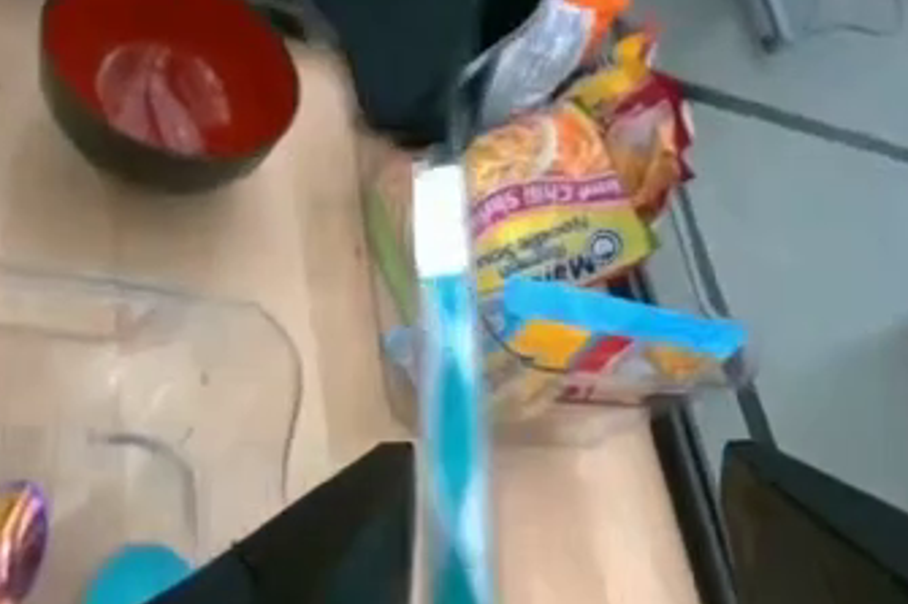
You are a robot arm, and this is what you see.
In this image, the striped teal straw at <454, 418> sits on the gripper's left.
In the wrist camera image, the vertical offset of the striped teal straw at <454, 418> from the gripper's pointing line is 14 mm up.
